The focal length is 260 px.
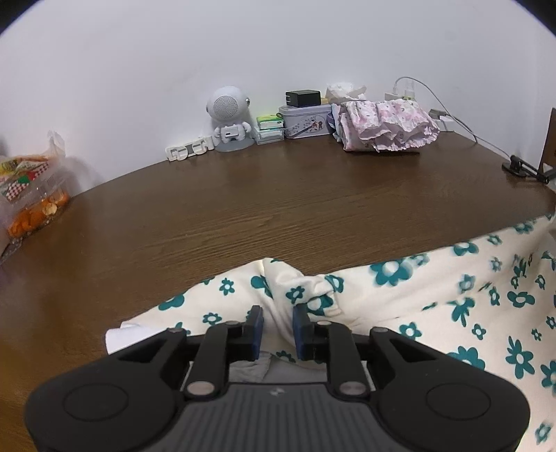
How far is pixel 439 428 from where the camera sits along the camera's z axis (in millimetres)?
39

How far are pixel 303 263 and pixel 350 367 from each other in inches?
6.18

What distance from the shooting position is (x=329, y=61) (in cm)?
45.9

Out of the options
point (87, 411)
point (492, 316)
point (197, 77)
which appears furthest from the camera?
point (197, 77)

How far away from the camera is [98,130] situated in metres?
0.442

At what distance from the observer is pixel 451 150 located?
0.403m

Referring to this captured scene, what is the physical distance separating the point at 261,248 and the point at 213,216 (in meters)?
0.091

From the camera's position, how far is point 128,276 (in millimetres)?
238

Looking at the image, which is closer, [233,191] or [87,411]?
[87,411]

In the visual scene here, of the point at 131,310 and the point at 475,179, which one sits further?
the point at 475,179

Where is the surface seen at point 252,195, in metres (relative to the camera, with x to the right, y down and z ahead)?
(-0.035, -0.071, 0.327)

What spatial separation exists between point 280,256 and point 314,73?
1.554 ft

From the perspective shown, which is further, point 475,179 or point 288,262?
point 475,179

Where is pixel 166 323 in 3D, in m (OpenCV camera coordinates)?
(-0.077, 0.050, 0.160)

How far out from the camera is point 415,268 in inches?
7.13

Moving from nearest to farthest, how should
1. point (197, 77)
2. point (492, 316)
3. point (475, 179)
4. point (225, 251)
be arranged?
point (492, 316) → point (225, 251) → point (475, 179) → point (197, 77)

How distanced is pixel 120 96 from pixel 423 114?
1.991 feet

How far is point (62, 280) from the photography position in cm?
24.8

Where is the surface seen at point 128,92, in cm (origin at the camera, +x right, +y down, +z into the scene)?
(-32.8, -34.6, 41.4)

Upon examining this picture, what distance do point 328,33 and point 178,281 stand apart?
58.0 centimetres

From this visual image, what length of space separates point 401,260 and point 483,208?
188mm

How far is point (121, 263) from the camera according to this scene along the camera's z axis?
10.14 inches

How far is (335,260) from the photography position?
22.2cm
